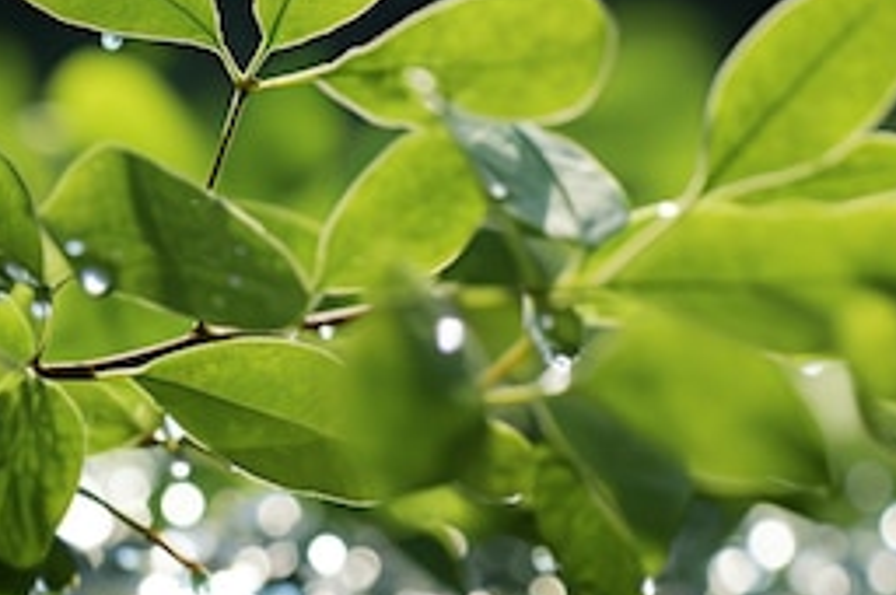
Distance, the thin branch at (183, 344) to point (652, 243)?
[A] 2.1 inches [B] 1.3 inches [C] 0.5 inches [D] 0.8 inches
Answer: A
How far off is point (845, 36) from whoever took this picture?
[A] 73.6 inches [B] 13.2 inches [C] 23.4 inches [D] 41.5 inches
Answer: B
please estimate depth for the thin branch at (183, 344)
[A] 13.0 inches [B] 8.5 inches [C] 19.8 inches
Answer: A
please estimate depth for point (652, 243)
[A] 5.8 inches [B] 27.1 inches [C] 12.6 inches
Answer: C
